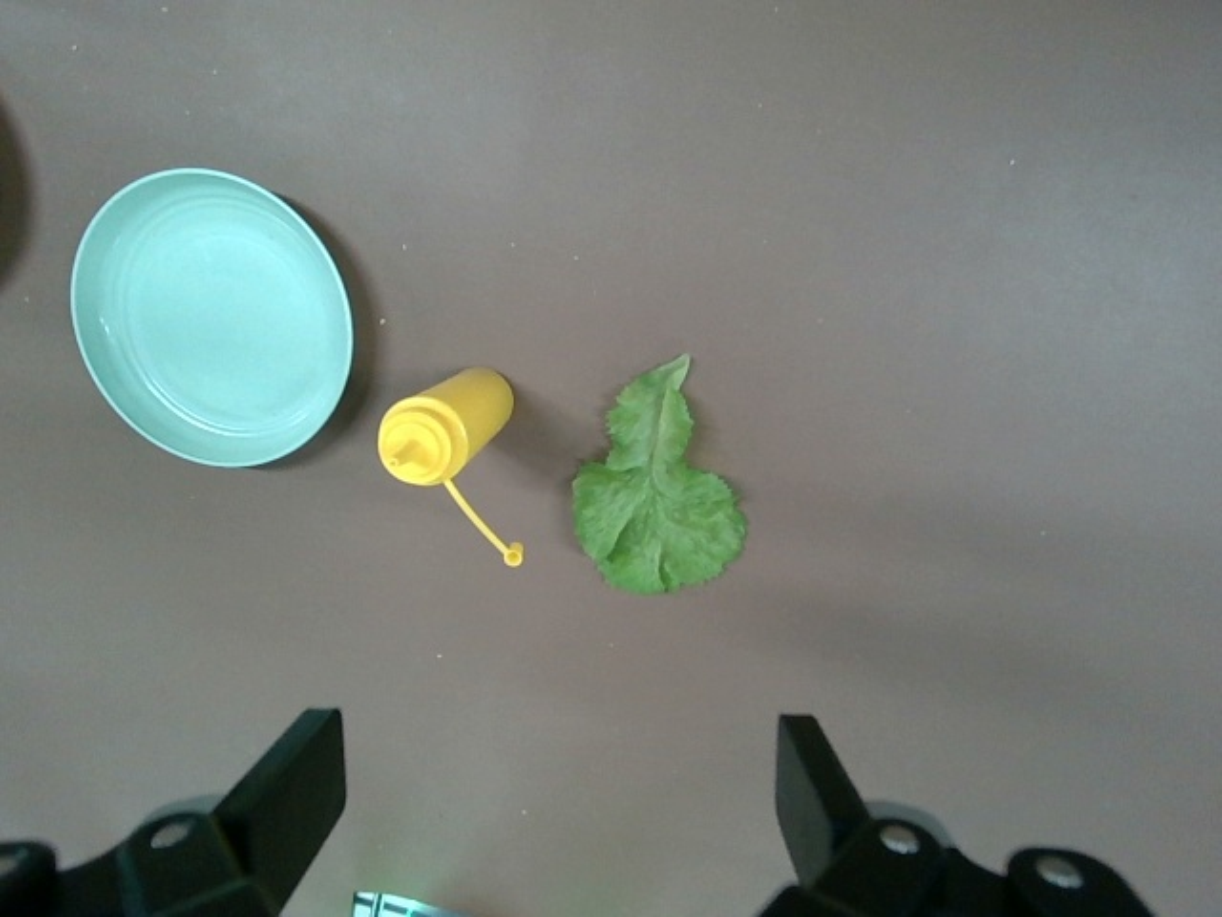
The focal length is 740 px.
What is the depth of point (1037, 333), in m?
0.474
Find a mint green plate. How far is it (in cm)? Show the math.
Position in the image: (210, 300)
Edge pixels: (101, 207), (320, 426)
Apparent size = √((320 − 101)² + (426 − 207)²) = 310 px
Actual size ≈ 19.8 cm
Distance = focal length × actual size / apparent size = 740 × 19.8 / 310 = 47.3 cm
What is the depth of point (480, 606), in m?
0.559
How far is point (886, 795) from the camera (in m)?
0.568
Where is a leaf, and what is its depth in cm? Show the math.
Position in the image: (659, 520)
Edge pixels: (617, 397), (681, 587)
Apparent size = √((681 − 617)² + (587 − 397)²) = 200 px
Actual size ≈ 14.5 cm
Distance = focal length × actual size / apparent size = 740 × 14.5 / 200 = 53.6 cm
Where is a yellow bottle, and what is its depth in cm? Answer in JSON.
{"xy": [434, 430], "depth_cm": 37.2}
